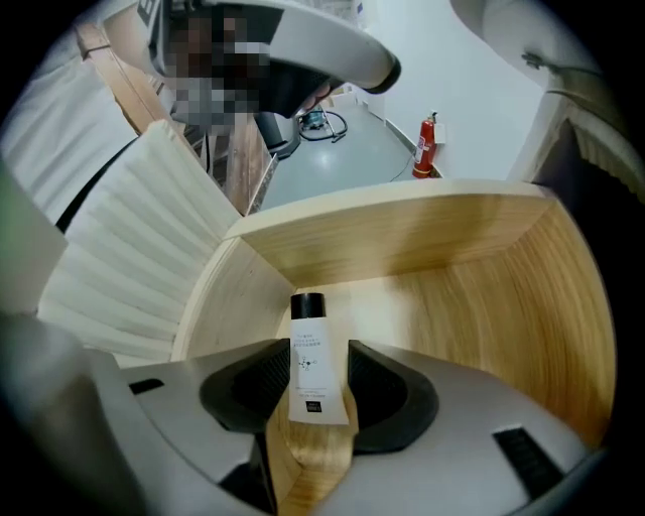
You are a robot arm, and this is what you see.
From where this photo was taken, how far away is the light wooden drawer at (453, 292)? Say it as you would aloud. five inches
Need depth of the black cap at (307, 305) from the camera. Say it as you would aloud. four inches
distance camera the point at (411, 306)
Say it as you would aloud. five inches
Looking at this photo, what's the depth of the point at (253, 277)? Say it as you would aloud. four inches
